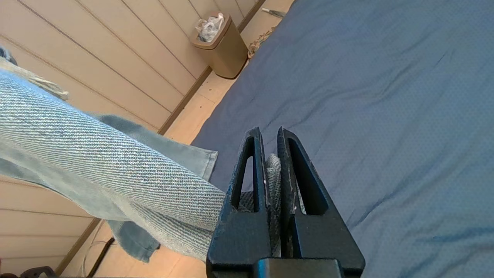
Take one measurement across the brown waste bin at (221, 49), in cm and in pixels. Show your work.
True size ≈ 25.5 cm
Edges: (205, 61), (241, 37)
Size in pixels = √((241 - 205)² + (61 - 37)²) = 43 px
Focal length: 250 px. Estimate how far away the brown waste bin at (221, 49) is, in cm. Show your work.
Distance from the camera = focal length · true size / size in pixels = 250 · 25.5 / 43 = 148.3 cm
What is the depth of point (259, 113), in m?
0.637
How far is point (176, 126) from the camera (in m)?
1.633
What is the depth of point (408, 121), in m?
0.490
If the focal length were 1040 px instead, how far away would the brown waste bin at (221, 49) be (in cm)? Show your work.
Distance from the camera = focal length · true size / size in pixels = 1040 · 25.5 / 43 = 616.7 cm
